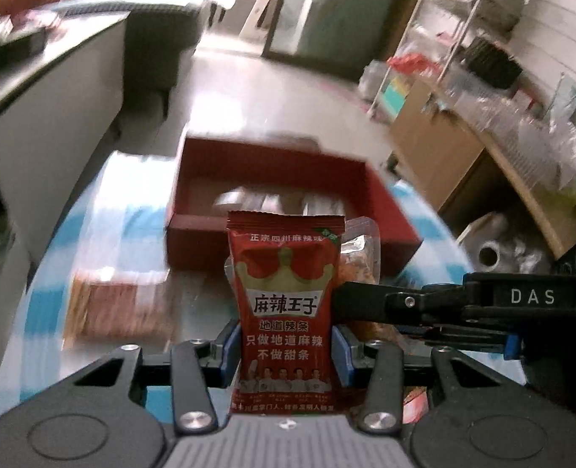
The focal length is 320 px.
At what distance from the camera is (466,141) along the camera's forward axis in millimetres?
671

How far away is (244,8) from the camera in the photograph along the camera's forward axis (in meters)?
2.186

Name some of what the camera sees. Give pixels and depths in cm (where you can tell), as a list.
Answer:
- red foil spicy-strip packet [285,315]: 14.3 cm
- dark red open box [285,201]

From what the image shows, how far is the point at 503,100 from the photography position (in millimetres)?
576

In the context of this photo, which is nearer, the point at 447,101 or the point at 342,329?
the point at 342,329

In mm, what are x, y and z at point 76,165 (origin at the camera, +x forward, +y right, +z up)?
(537, -438, 151)

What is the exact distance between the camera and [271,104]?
1247mm

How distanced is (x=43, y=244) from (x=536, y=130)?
0.947m

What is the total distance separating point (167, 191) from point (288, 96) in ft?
3.752

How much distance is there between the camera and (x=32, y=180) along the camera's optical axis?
1.189ft

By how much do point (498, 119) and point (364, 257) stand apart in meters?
0.654

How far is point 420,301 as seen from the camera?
119mm

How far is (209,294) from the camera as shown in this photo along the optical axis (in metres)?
0.295

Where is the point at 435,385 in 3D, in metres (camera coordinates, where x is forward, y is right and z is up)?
(0.075, 0.043, -0.043)

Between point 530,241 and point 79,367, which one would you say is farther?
point 530,241

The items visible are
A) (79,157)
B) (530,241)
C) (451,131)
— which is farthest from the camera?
(451,131)

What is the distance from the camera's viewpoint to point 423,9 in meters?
1.073

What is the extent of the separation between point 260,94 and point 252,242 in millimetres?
1310
